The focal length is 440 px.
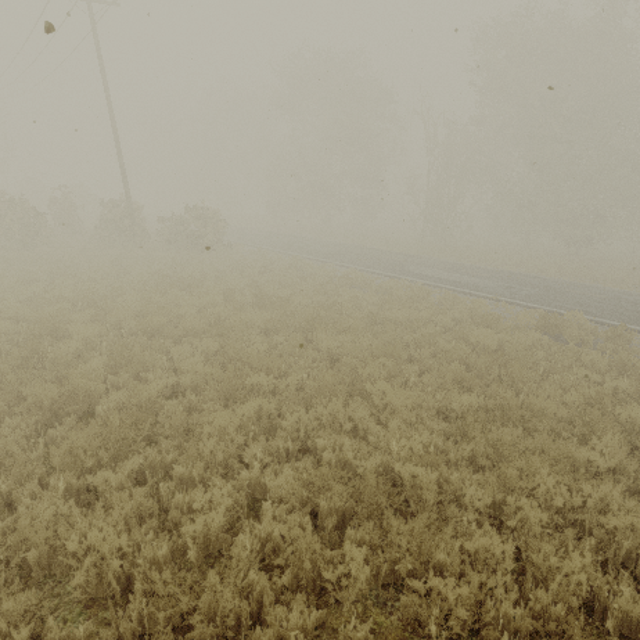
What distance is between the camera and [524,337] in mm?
11154

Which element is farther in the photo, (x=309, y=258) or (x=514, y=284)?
(x=309, y=258)

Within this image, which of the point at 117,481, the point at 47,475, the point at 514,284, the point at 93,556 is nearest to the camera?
the point at 93,556

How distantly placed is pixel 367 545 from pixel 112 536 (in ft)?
8.27

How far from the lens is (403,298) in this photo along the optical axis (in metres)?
15.3

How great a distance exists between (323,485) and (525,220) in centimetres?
3356

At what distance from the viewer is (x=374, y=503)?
5.19 m

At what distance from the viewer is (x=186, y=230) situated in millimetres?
23598

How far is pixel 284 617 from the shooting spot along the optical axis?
13.2 feet

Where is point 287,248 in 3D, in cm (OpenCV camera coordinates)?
(-194, -446, 2701)

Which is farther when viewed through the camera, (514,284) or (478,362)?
(514,284)

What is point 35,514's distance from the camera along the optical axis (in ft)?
15.8

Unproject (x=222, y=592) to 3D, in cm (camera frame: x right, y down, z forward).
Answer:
(-88, 245, 425)

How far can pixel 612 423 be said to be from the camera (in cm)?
747

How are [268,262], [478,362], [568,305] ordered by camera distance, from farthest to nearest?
[268,262], [568,305], [478,362]

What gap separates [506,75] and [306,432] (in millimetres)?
31590

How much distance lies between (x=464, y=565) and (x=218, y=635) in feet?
7.82

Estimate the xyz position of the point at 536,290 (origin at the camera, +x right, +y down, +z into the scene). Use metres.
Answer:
(8.88, -1.27, 17.71)

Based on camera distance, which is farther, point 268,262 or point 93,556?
point 268,262

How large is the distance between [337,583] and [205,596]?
129cm

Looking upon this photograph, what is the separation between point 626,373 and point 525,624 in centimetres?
789

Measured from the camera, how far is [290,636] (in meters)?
3.89
